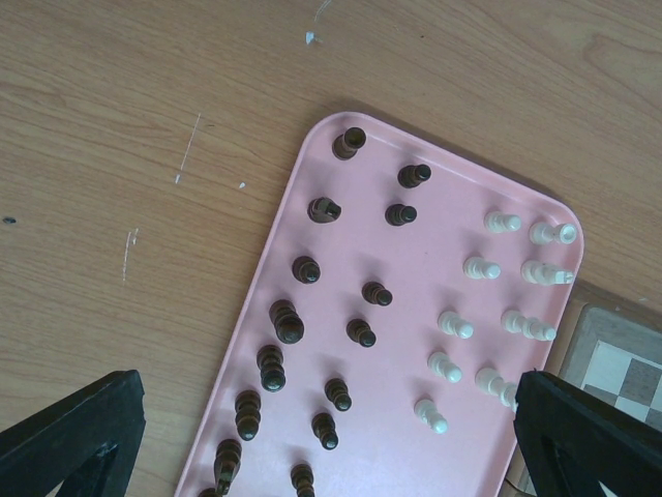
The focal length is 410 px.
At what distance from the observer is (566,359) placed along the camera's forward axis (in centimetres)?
29.0

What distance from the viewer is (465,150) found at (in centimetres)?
29.0

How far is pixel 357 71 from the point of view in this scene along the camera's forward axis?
0.27 m

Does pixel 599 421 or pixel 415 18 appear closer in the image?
pixel 599 421

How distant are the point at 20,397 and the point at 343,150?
25.0cm

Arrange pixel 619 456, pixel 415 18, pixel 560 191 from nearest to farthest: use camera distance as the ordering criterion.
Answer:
pixel 619 456
pixel 415 18
pixel 560 191

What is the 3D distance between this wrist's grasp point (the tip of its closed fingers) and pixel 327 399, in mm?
194

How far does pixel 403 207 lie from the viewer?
257mm

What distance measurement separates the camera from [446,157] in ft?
0.91

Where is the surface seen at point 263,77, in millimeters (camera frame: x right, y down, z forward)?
(-41, -112, 261)

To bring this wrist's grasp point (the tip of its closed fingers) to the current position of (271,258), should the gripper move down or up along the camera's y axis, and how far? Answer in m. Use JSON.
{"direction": "up", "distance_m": 0.029}

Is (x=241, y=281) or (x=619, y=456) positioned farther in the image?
(x=241, y=281)

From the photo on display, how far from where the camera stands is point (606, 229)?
12.47 inches

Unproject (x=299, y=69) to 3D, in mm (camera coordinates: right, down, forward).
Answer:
(-18, -119, 265)

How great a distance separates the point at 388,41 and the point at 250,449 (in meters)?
0.29

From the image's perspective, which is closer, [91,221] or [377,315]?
[91,221]

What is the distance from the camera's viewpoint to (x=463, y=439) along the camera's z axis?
299 millimetres

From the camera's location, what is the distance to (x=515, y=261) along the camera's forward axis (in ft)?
0.98

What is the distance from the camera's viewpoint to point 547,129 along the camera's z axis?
0.991 ft

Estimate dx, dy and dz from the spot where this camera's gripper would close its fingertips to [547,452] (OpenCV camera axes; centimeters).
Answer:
(4.5, 0.7, -1.3)

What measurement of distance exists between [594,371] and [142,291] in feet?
1.05

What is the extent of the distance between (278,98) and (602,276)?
11.14 inches

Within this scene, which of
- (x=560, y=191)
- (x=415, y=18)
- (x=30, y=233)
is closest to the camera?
(x=30, y=233)

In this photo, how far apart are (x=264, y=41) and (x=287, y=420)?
251 millimetres

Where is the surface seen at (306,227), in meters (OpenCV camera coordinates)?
(-0.014, -0.016, 0.269)

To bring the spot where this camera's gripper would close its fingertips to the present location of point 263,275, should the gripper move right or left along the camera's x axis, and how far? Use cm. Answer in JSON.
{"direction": "left", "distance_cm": 4.2}

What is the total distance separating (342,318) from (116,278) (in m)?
0.15
